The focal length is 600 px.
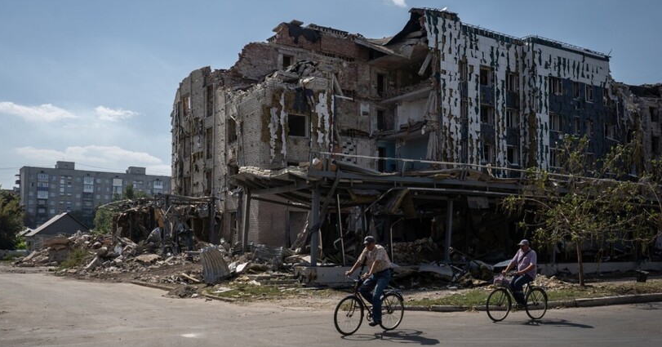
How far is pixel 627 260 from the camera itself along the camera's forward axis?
96.7ft

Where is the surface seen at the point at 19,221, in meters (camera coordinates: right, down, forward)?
(-32.61, 5.05, 63.19)

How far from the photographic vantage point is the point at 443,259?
24360 millimetres

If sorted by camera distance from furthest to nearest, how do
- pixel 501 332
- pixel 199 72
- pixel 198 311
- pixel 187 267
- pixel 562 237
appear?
pixel 199 72 > pixel 187 267 > pixel 562 237 > pixel 198 311 > pixel 501 332

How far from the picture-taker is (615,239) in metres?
19.6

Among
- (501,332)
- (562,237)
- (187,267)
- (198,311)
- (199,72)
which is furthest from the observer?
(199,72)

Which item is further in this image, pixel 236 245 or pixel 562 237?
pixel 236 245

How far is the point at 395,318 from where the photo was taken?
11.3 meters

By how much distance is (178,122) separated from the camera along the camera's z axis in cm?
4518

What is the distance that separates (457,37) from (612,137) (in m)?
16.8

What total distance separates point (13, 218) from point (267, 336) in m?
60.2

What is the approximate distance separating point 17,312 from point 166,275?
10.1 meters

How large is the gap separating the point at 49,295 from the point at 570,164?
17523 millimetres

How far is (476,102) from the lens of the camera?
41260 millimetres

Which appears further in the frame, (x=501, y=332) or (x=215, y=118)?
(x=215, y=118)

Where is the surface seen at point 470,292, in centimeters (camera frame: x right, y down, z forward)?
(407, 347, 1758)

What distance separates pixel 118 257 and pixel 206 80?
15.3 metres

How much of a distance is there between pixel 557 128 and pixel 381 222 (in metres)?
26.8

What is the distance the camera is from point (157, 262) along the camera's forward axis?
2821 centimetres

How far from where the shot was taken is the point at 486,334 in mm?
10914

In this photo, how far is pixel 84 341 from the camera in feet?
33.6

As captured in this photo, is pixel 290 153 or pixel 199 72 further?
pixel 199 72

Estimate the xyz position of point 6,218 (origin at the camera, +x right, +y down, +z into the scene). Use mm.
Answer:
(-32701, 4529, 60817)
